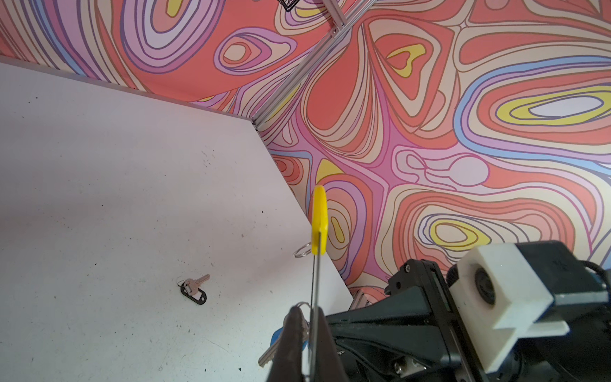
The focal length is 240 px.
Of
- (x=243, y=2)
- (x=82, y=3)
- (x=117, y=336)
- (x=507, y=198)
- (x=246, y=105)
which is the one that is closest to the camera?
(x=117, y=336)

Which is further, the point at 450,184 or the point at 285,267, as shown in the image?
the point at 450,184

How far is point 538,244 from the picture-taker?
125mm

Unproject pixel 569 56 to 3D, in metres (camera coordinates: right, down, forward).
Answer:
(0.627, -0.298, 0.558)

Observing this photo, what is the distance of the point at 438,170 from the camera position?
2.317ft

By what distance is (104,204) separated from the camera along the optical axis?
37.5 cm

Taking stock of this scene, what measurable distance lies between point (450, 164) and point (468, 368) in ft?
2.12

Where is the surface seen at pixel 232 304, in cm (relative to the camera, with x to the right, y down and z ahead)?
(-13.8, 20.1, 45.2)

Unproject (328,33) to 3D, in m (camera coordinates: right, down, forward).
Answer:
(0.080, -0.506, 0.805)

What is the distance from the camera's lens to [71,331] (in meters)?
0.28

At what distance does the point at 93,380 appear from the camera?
273mm

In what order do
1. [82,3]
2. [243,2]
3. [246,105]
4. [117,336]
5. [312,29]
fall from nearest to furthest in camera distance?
[117,336], [82,3], [243,2], [312,29], [246,105]

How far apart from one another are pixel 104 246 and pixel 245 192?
13.65 inches

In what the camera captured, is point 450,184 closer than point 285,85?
Yes

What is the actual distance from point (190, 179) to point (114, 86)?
257 millimetres

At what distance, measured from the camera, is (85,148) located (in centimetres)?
40.0

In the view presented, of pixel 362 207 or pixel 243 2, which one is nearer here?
pixel 243 2

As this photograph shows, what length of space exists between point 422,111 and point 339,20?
37.7 centimetres

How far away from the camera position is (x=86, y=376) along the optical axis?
27.1 cm

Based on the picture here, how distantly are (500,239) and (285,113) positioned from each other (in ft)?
2.60

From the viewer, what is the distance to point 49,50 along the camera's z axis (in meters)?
0.43

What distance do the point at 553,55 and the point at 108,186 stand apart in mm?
995

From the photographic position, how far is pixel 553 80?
22.64 inches
